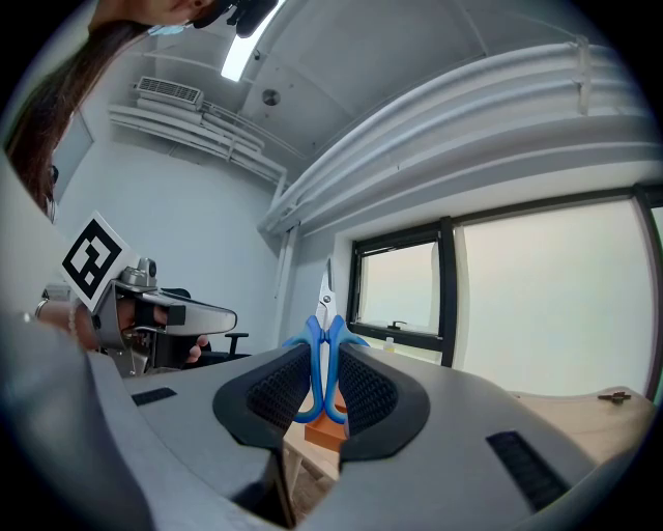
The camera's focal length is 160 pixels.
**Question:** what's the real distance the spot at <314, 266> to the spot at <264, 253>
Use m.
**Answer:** 0.84 m

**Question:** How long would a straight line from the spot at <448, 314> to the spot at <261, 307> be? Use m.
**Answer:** 2.01 m

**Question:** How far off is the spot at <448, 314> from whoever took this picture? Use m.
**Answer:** 0.85 m

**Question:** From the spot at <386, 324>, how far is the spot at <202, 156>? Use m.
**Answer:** 3.08 m

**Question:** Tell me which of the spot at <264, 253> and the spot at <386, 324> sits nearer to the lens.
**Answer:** the spot at <386, 324>

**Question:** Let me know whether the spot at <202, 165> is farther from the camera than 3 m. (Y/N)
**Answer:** N

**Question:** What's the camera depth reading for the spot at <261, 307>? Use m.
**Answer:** 1.96 m

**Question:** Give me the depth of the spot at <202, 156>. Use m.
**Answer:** 1.56 m

